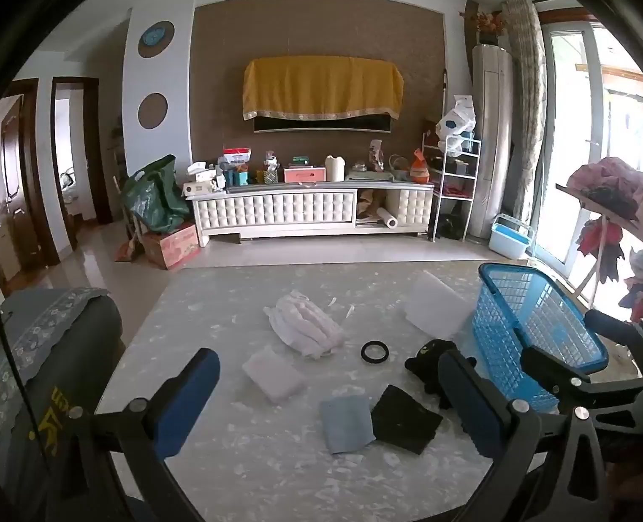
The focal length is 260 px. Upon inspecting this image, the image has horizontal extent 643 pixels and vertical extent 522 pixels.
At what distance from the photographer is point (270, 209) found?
1.698 meters

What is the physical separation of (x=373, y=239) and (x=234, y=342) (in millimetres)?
1549

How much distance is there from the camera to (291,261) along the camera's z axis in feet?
5.186

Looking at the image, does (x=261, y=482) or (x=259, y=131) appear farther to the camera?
(x=259, y=131)

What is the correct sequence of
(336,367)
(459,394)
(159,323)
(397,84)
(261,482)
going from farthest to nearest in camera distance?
(397,84)
(159,323)
(336,367)
(261,482)
(459,394)

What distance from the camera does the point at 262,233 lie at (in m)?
1.773

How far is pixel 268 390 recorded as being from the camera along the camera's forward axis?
1.052 feet

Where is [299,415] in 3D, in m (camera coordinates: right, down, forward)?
(-0.030, 0.206, 0.302)

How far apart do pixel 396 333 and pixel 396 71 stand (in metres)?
1.958

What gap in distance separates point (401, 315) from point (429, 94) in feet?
6.554

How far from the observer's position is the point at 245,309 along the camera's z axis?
1.648ft

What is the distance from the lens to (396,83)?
1565 mm

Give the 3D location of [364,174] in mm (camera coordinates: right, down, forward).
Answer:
(290, -593, 1695)

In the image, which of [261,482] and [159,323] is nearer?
[261,482]

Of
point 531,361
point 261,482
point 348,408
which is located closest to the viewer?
point 531,361

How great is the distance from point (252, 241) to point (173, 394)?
180.4 cm

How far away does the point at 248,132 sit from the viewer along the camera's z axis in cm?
173.5

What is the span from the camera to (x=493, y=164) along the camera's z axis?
158.4cm

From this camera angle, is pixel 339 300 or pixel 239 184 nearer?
pixel 339 300

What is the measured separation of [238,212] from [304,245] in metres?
0.510

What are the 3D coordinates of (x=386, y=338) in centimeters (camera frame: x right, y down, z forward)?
(11.4, 13.6, 43.1)

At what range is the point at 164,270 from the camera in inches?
58.53

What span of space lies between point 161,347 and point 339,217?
152.3 centimetres
